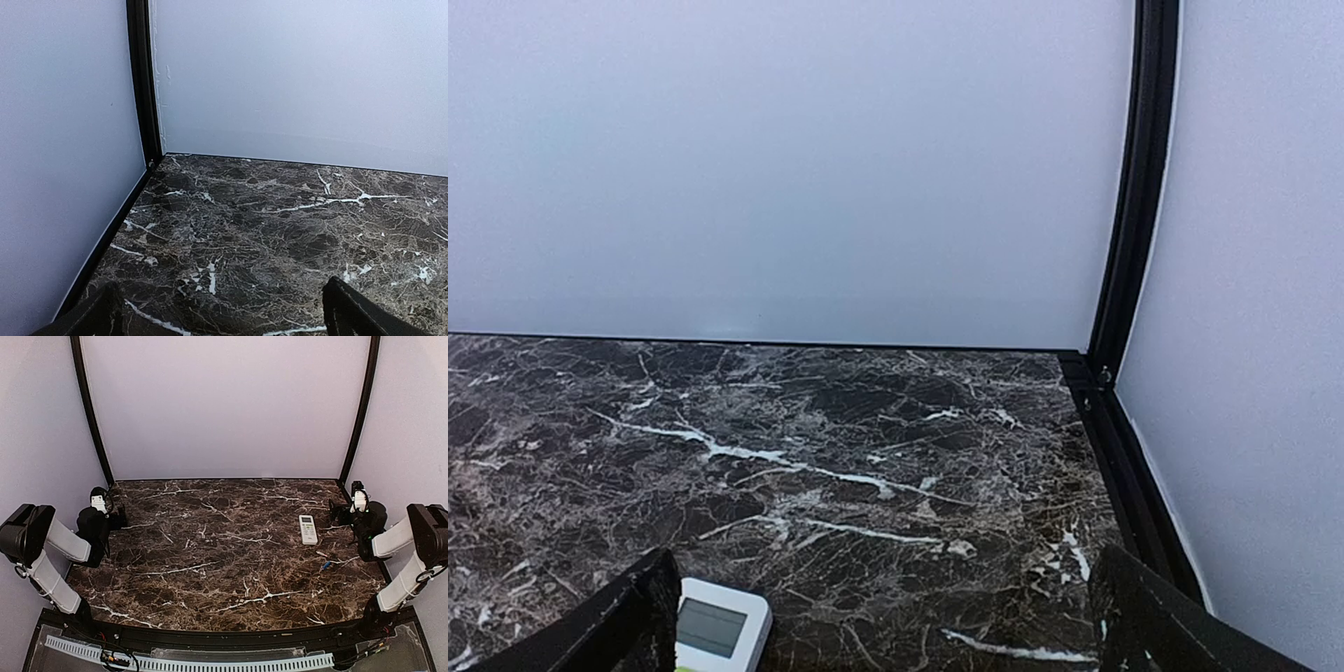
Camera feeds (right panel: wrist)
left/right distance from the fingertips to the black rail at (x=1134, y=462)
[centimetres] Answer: 20.7 cm right.
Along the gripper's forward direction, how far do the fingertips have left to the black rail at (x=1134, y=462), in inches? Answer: 8.3 in.
